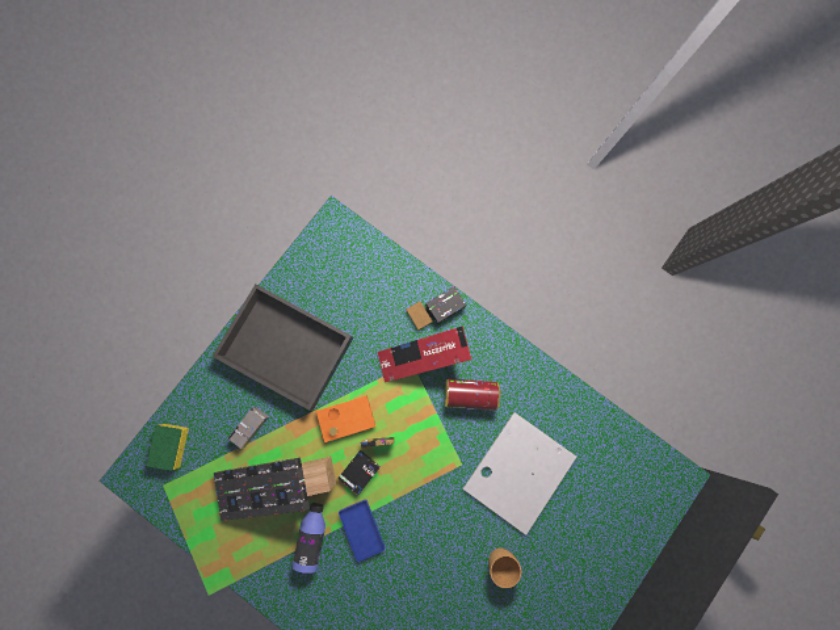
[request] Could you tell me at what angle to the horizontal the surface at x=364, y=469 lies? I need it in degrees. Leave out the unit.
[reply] 0
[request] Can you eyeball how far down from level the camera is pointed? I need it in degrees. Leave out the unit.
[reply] 82
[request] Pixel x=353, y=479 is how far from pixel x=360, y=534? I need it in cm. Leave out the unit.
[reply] 13
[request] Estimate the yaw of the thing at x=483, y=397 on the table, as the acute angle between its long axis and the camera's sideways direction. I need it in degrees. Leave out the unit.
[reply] 4
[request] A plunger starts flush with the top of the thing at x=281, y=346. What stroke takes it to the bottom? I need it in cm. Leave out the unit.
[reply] 5
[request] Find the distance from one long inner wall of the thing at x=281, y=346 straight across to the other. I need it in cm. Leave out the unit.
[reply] 17
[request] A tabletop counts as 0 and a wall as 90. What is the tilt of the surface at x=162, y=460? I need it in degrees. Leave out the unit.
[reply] 0
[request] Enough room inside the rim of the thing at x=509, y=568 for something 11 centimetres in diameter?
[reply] no
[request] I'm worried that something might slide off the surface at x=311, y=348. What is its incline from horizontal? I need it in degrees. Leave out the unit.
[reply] 0
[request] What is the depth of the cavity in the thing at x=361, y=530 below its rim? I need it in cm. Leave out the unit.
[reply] 1
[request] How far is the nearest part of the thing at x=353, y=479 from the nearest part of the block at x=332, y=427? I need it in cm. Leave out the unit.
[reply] 4
